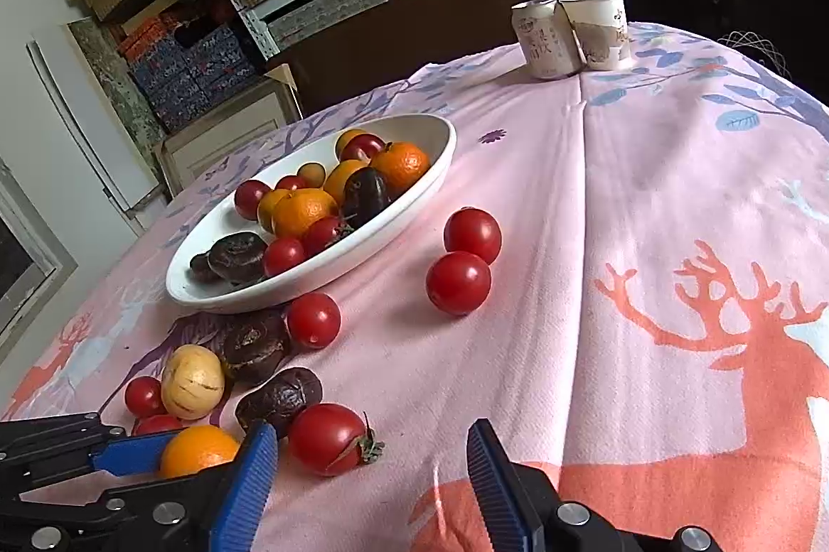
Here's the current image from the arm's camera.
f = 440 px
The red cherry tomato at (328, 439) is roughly 3.2 centimeters across.
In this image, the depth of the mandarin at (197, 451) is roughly 16.3 centimeters.
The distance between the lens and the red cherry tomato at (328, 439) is 15.8 centimeters.
